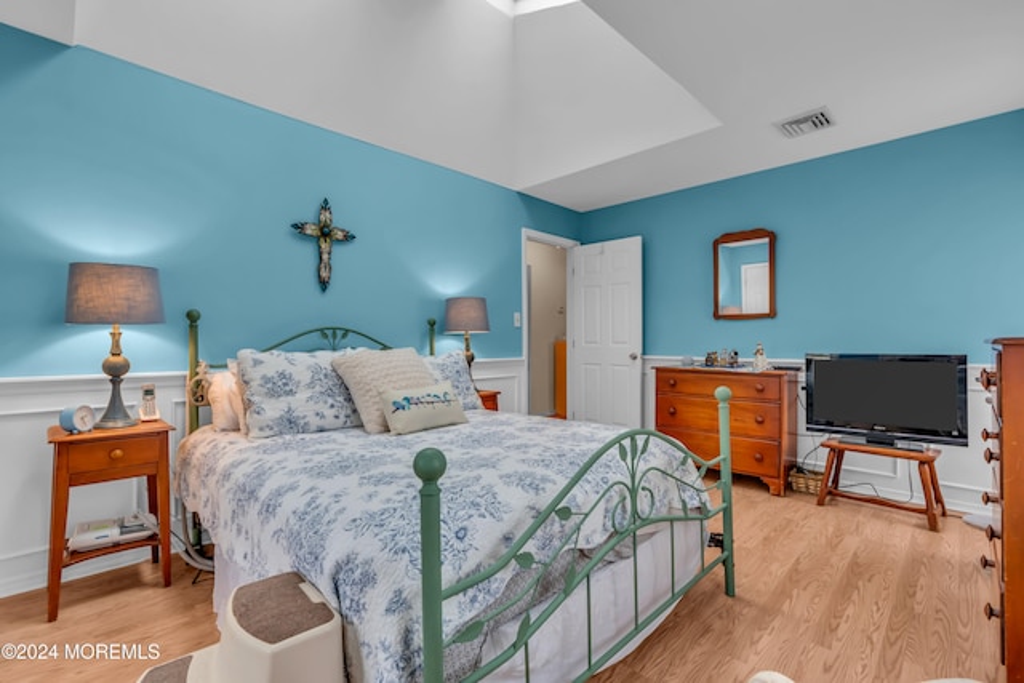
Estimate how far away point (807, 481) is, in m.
3.402
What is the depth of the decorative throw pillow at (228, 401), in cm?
238.1
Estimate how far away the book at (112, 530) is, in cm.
214.1
